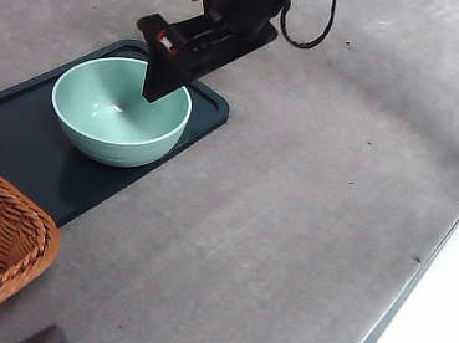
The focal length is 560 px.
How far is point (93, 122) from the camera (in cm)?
55.0
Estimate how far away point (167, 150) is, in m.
0.538
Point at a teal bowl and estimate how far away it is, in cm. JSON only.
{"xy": [107, 119], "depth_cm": 56.0}
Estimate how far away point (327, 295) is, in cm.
49.0
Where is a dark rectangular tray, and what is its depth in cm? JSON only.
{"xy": [10, 127], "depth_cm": 53.2}
